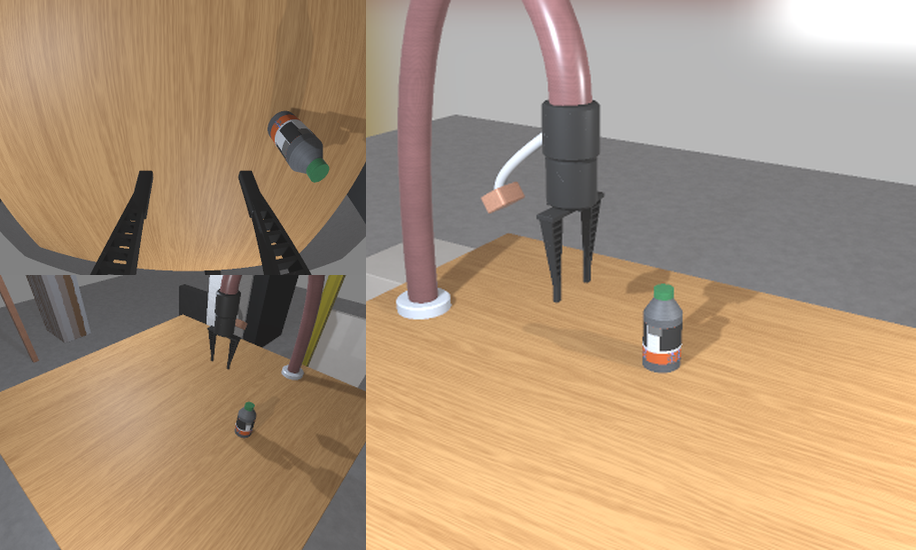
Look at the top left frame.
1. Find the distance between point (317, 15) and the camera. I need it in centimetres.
20.8 cm
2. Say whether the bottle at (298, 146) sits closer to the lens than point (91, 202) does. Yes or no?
Yes
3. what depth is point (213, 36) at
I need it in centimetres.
23.8 cm
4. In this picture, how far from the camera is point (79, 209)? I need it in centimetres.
43.2 cm
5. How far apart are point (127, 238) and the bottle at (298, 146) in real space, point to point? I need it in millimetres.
229 mm
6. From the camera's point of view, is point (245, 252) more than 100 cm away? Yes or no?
No
